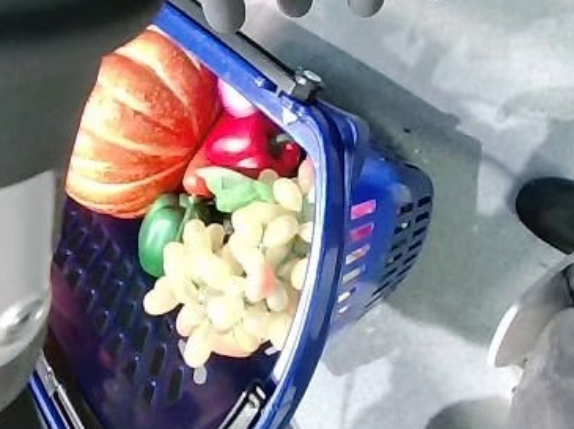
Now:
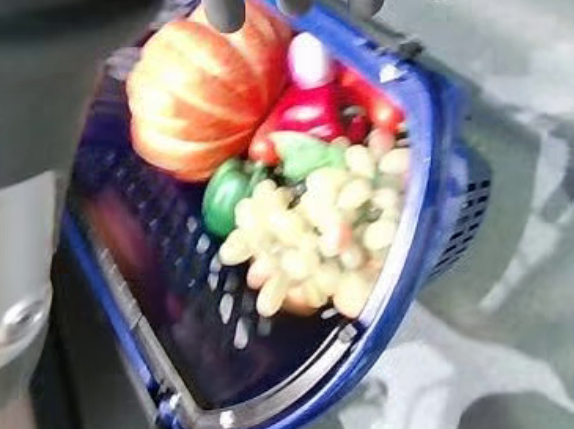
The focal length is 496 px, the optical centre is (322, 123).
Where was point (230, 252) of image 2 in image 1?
[154, 302]
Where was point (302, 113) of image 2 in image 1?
[232, 144]
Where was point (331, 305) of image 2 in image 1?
[268, 344]
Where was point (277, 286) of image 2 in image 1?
[205, 335]
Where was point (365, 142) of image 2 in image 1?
[296, 171]
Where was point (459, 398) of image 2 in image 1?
[416, 413]
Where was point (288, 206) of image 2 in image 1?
[217, 247]
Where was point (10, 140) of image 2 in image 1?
on the gripper
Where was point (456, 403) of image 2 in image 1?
[414, 418]
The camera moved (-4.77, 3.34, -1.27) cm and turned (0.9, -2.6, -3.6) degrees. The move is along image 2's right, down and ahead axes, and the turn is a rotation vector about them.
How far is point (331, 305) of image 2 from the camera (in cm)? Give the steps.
Same point in image 1: (268, 344)
Lens distortion: small
Without the rotation = (268, 344) rotated by (-0.9, 2.6, 3.6) degrees = (276, 349)
Disparity in x = 276 - 331 = -55 px
Pixels from centre = 276 - 322 = -46 px
Depth = (focal length × move right - pixels from centre × move ahead) / disparity = (496 × (-4.77) - (-46) × (-1.27)) / (-55) = (-2365.92 - 58.42) / (-55) = -2424.34 / (-55) = 44.1 cm
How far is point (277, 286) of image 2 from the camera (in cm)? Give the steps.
Same point in image 1: (205, 335)
Lens distortion: small
Without the rotation = (205, 335) rotated by (-0.9, 2.6, 3.6) degrees = (215, 335)
Disparity in x = 215 - 277 = -62 px
Pixels from centre = 215 - 322 = -107 px
Depth = (focal length × move right - pixels from centre × move ahead) / disparity = (496 × (-4.77) - (-107) × (-1.27)) / (-62) = (-2365.92 - 135.89) / (-62) = -2501.81 / (-62) = 40.4 cm
